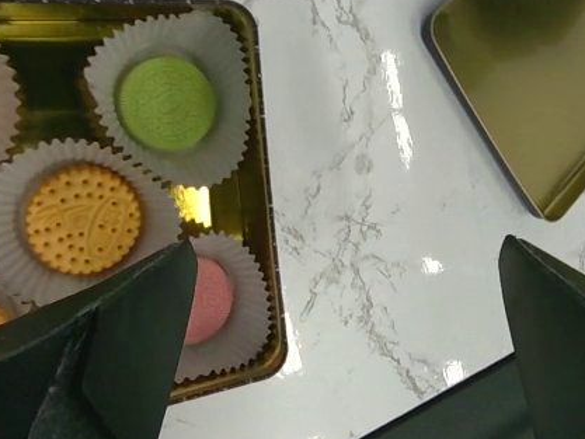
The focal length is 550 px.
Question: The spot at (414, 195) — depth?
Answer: 34.2 cm

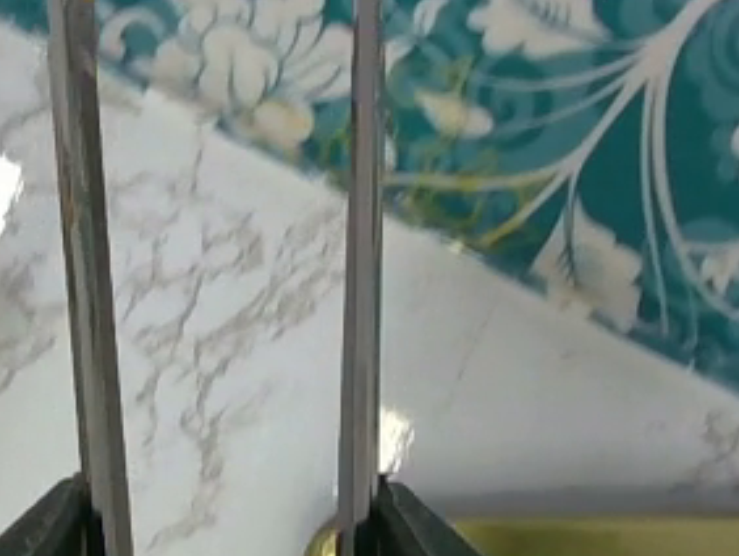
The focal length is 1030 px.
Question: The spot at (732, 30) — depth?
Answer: 33.2 cm

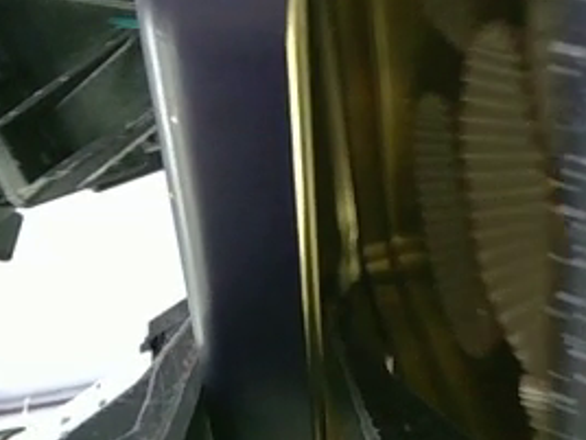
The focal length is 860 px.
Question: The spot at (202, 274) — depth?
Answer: 10.0 cm

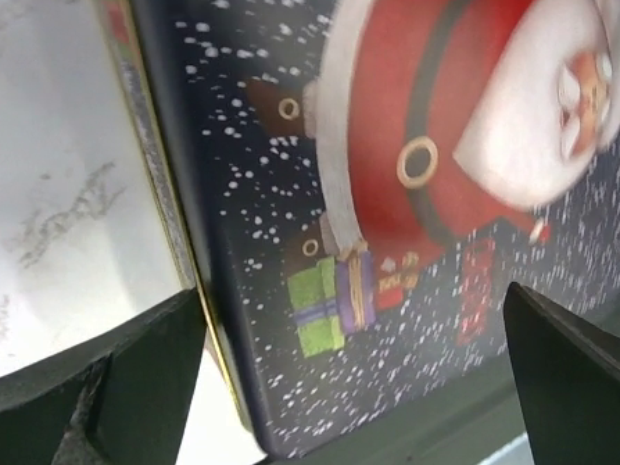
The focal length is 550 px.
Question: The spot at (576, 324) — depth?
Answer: 10.5 cm

